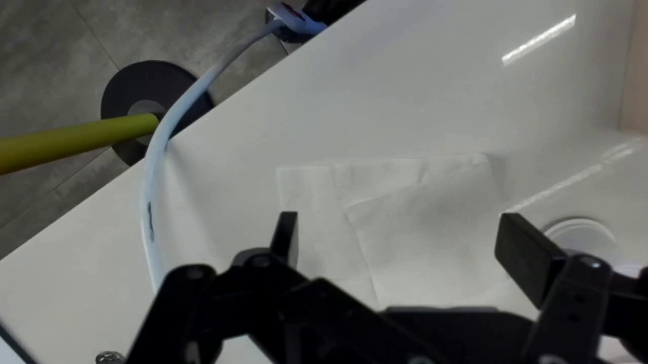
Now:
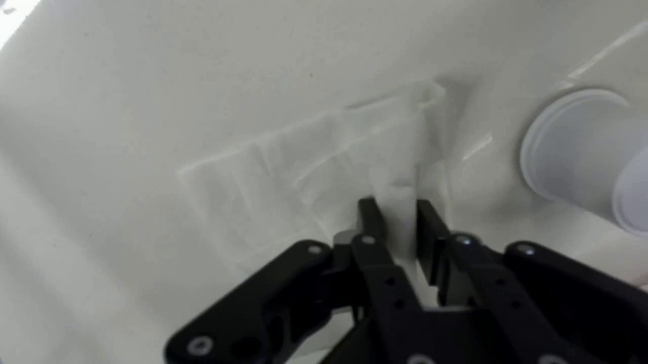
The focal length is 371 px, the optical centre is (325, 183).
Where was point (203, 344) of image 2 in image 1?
on the gripper
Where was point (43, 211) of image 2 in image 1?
[204, 236]
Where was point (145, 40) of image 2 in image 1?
[299, 145]
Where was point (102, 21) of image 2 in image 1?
[276, 131]
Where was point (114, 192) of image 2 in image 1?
[253, 232]
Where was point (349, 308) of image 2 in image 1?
on the gripper
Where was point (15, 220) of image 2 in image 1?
[185, 239]
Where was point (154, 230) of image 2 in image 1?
hidden
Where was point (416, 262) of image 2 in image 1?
moved
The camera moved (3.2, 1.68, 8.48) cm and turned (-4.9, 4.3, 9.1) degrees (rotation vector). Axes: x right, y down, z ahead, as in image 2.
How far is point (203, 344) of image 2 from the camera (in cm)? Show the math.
Same point in image 1: it moves with the camera, so can't triangulate
Depth by eye ≈ 8.2 cm
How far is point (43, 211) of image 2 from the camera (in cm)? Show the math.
Same point in image 1: (204, 236)
Lens distortion: small
With the camera's turn undone = (204, 236) rotated by (4.9, -4.3, -9.1) degrees = (182, 226)
Parallax in x = 182 − 43 = 139 px
Pixels from centre = 182 − 325 = -143 px
Depth = (focal length × move right − pixels from centre × move ahead) / parallax = (371 × 3.2 − (-143) × 8.48) / 139 = (1187.2 − (-1212.64)) / 139 = 2399.84 / 139 = 17.3 cm
